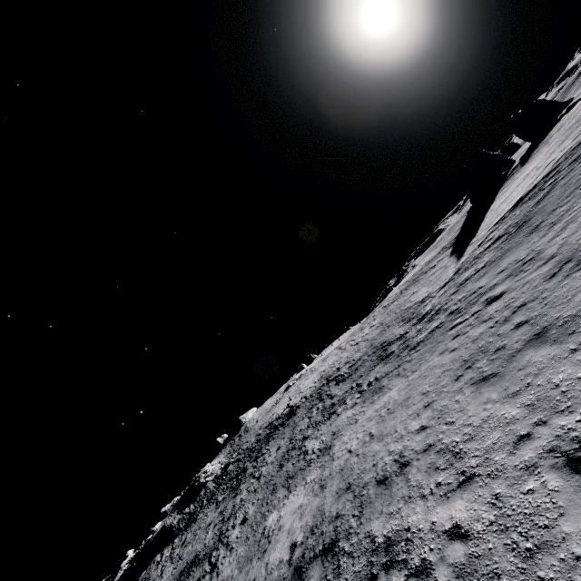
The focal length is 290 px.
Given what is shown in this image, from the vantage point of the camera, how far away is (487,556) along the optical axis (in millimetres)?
4168

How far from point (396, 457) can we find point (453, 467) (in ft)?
9.45

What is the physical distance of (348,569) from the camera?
6.86 m

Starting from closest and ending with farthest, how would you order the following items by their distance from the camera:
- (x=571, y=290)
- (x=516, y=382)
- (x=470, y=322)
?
(x=516, y=382) < (x=571, y=290) < (x=470, y=322)

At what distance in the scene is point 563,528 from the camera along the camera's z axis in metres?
3.57

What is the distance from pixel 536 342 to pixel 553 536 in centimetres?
463

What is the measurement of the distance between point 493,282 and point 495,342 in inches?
208

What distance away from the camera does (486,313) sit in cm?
1098

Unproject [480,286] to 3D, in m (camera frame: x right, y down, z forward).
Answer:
(9.11, -0.20, 13.92)

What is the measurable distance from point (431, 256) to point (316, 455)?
34.9 meters

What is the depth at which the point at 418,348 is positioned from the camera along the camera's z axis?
52.1ft

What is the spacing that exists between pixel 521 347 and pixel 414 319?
16760mm

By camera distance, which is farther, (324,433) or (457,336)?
(324,433)

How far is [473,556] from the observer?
434 centimetres

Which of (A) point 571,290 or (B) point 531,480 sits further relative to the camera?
(A) point 571,290

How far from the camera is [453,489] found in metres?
5.79

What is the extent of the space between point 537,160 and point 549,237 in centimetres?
2076

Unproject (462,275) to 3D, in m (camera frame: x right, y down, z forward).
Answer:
(11.33, -0.99, 19.14)

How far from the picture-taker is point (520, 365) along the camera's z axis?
689 cm

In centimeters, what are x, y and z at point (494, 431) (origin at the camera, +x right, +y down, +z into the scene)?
(423, 293, 603)

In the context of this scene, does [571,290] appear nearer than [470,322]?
Yes

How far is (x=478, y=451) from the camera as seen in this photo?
19.6 feet

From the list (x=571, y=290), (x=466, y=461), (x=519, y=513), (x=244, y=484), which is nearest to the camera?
(x=519, y=513)
